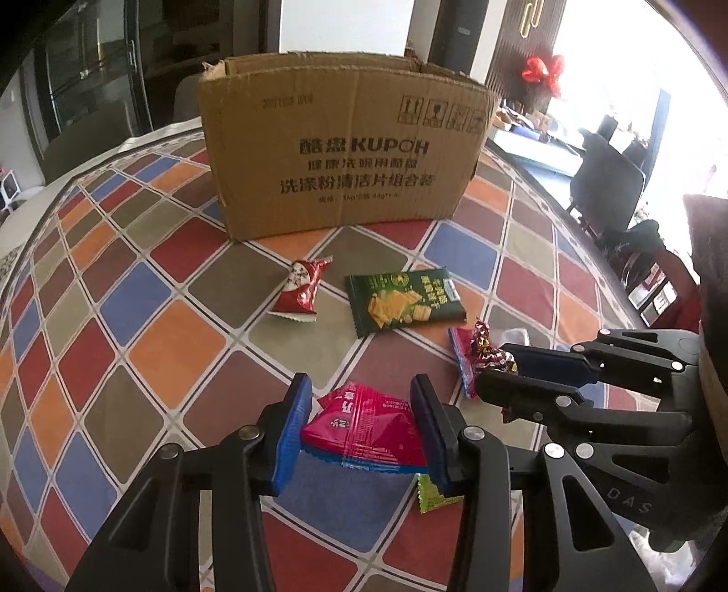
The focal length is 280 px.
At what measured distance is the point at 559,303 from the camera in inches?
9.41

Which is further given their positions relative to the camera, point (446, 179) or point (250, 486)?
point (446, 179)

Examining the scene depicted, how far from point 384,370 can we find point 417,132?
17.8cm

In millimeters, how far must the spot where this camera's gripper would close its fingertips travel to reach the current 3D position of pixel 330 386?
49

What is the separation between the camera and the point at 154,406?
0.480ft

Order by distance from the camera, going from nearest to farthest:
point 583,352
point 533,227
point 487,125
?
point 583,352
point 487,125
point 533,227

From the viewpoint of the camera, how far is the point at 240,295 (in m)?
0.20

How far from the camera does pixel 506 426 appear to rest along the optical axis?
0.549ft

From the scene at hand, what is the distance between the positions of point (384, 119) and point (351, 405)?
184 mm

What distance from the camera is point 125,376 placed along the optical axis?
0.15 m

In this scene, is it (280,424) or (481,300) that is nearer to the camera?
(280,424)

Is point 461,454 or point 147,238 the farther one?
point 147,238

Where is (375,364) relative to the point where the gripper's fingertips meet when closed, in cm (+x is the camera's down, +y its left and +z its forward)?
(0.2, -1.0, 5.5)

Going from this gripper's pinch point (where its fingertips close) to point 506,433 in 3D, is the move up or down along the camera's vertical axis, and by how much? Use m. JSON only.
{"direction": "down", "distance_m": 0.052}

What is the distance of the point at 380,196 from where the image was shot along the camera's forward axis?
0.23 m

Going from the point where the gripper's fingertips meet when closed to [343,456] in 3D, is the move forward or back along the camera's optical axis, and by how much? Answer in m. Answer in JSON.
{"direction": "back", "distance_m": 0.038}

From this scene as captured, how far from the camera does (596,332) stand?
8.85 inches

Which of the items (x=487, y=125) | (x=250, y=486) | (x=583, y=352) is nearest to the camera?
(x=250, y=486)

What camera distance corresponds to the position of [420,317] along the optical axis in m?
0.20

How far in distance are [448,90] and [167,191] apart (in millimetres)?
338

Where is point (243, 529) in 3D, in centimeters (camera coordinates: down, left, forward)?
(4.7, 2.5, 4.3)

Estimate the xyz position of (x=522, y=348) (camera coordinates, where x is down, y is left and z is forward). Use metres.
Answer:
(0.020, -0.086, 0.130)

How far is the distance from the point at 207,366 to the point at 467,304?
20.6cm

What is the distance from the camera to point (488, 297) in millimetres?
229

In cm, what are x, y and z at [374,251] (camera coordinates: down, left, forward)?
(-5.2, -1.2, 24.3)

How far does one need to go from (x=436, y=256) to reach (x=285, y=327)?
14.9 cm

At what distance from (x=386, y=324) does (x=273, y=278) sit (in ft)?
0.32
